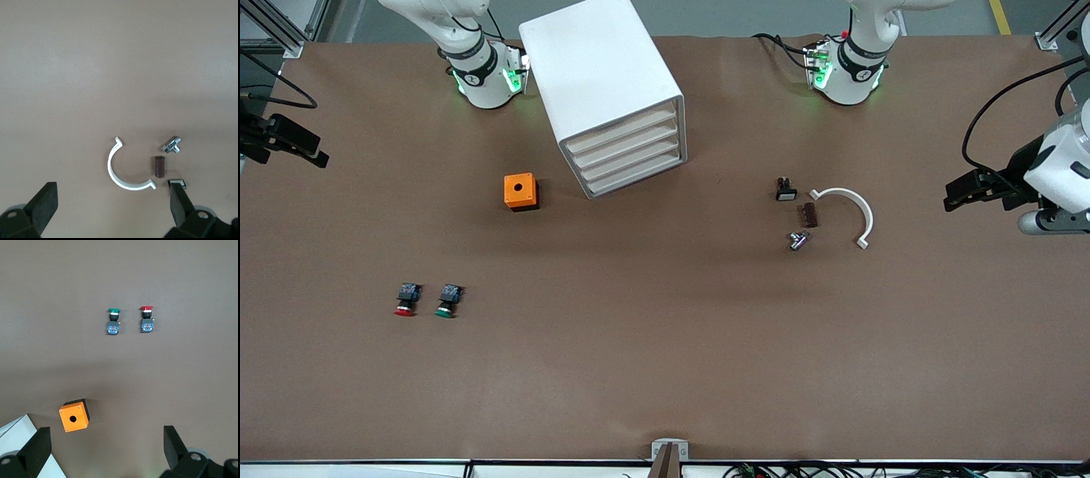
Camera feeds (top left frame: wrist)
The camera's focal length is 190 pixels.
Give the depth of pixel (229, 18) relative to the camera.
Approximately 513 millimetres.
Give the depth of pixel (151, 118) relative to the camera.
Approximately 570 millimetres.
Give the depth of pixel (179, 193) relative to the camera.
Approximately 129 millimetres.
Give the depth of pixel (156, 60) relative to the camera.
Approximately 539 millimetres.
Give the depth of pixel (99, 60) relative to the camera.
Approximately 544 millimetres.
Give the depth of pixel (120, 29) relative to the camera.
Approximately 527 millimetres.
